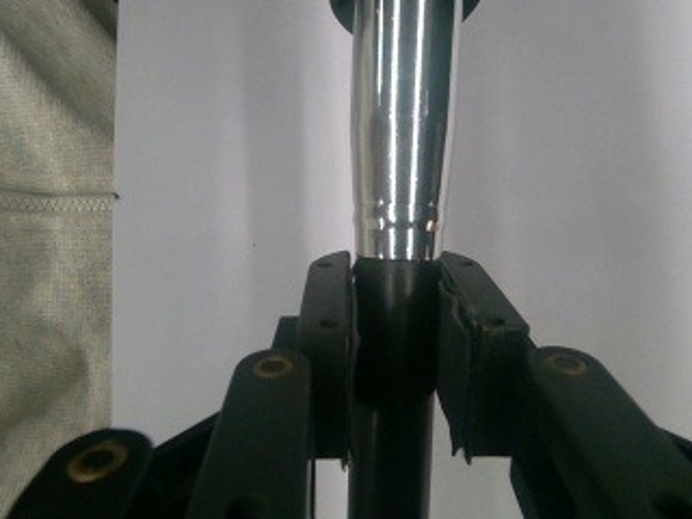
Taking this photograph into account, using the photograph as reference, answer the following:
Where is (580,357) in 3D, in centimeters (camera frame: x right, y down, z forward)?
(3.6, 1.5, 7.2)

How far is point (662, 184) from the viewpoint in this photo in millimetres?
175

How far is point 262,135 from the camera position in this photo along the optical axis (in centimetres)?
18.9

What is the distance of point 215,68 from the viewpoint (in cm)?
19.4

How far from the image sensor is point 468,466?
0.169m

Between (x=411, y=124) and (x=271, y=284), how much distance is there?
11.1 centimetres

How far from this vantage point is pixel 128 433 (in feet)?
0.199

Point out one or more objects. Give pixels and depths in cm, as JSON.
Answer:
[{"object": "ferrule", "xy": [396, 130], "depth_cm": 8.5}, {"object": "black handle", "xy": [390, 334], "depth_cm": 9.1}]

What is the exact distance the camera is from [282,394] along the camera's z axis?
0.210ft

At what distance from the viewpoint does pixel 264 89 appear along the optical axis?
0.191 meters

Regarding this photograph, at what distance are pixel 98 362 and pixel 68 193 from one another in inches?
3.16

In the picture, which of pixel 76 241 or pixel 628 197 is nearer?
pixel 628 197

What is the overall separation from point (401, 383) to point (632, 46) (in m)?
0.173

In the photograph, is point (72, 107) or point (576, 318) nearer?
point (576, 318)

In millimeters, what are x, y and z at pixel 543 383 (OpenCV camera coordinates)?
(28, 18, 66)

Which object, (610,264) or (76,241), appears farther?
(76,241)

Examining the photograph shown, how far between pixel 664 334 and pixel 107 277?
0.235m

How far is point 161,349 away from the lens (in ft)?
0.600
